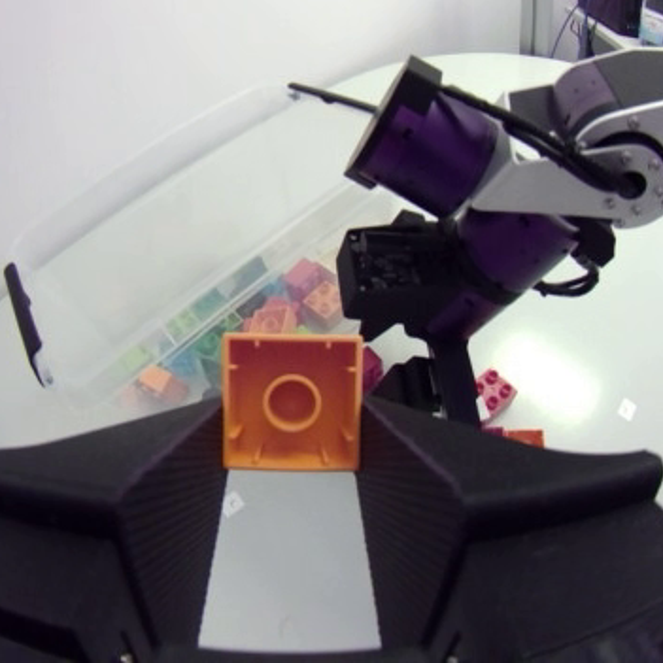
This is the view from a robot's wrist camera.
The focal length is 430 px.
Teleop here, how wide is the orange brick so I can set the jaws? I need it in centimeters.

3.2

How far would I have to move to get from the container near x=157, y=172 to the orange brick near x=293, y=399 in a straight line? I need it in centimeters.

29.7

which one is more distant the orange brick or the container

container

